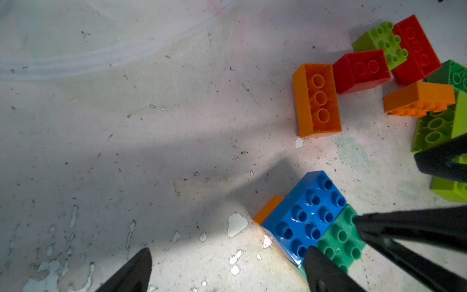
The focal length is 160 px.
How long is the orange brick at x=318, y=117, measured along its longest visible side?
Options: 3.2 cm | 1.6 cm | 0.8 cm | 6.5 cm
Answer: 6.5 cm
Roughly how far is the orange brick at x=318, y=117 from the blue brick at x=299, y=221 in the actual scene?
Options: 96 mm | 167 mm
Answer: 96 mm
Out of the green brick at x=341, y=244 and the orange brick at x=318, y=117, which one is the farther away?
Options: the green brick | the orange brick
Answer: the orange brick
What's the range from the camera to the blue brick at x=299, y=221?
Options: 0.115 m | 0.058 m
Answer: 0.115 m
